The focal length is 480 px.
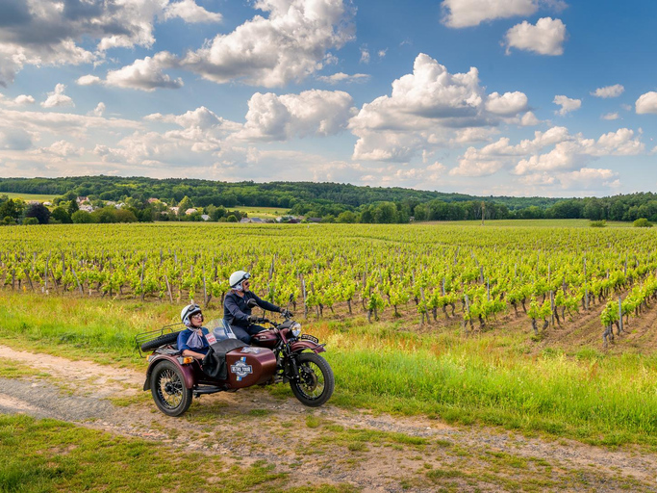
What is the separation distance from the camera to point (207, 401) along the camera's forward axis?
7.34 meters

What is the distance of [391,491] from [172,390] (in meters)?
3.61

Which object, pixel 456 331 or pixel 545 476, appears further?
pixel 456 331

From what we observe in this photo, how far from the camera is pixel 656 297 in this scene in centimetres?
2232

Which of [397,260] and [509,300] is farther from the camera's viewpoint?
[397,260]

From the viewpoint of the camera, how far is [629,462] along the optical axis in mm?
5231

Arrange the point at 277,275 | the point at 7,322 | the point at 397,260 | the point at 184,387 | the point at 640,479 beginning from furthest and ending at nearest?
the point at 397,260 > the point at 277,275 > the point at 7,322 > the point at 184,387 > the point at 640,479

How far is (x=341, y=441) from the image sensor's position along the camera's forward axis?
570 cm

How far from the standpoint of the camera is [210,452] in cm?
553

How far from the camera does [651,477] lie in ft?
16.1

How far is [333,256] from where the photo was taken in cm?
3814

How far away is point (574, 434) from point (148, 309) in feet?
56.9

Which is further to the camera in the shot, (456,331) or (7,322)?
(456,331)

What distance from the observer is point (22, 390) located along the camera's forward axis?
25.0 feet

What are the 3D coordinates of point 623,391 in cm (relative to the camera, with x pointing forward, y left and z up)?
(701, -423, -208)

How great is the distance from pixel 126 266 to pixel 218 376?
28.7m

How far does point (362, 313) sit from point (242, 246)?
25573mm

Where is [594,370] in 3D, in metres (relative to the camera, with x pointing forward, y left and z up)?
(9.09, -4.95, -2.30)

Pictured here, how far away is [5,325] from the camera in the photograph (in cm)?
1226

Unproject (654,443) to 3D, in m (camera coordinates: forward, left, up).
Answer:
(5.71, -3.80, -2.29)

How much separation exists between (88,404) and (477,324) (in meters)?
14.5

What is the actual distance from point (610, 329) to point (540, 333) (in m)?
1.99

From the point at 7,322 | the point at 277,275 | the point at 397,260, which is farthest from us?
the point at 397,260
